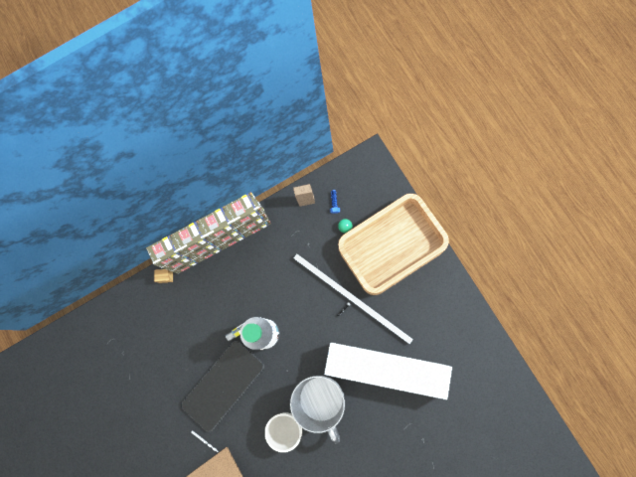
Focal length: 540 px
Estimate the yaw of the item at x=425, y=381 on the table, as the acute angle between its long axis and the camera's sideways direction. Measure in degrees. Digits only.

11

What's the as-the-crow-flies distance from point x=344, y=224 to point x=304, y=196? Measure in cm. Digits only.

9.0

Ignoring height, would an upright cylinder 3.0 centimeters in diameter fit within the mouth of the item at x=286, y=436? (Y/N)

Y

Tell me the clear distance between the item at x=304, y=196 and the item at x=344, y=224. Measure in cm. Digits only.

6.1

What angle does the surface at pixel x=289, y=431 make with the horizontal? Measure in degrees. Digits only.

0

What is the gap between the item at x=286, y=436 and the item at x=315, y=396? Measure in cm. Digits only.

0.8

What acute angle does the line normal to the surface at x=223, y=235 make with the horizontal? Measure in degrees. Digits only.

0

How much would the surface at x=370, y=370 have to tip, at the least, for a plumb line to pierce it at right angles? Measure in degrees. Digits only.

0

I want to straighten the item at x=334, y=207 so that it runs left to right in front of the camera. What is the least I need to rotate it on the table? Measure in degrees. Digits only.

86

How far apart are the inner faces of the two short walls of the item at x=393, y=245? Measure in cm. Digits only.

15.7

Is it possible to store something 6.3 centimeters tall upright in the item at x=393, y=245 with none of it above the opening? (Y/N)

N

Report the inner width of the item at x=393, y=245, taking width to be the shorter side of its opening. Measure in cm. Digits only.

10.4

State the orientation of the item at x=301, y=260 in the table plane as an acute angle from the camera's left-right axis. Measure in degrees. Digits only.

37

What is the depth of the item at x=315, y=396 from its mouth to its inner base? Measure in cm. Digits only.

8.8

